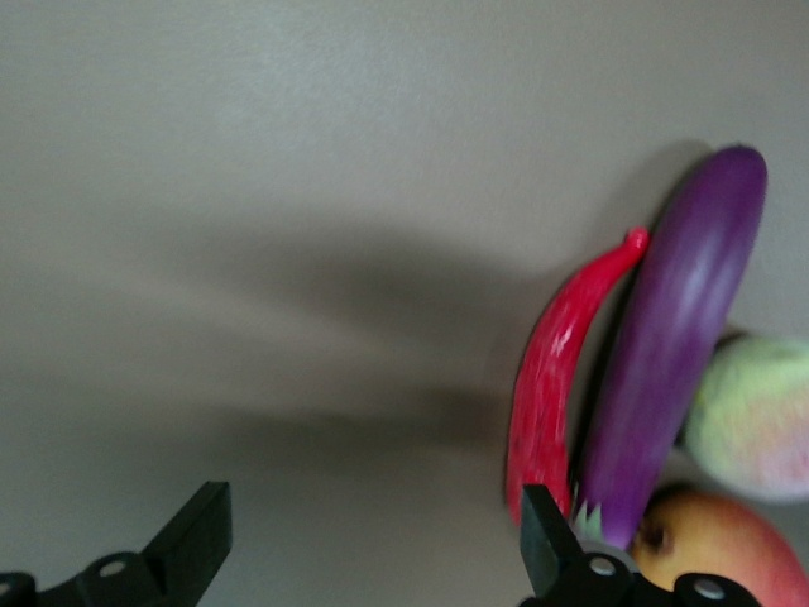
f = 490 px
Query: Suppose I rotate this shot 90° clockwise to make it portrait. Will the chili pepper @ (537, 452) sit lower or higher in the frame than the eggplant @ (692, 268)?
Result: higher
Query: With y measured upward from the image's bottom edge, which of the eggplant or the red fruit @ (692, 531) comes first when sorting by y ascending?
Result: the red fruit
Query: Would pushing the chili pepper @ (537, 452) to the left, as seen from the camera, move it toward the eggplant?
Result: no
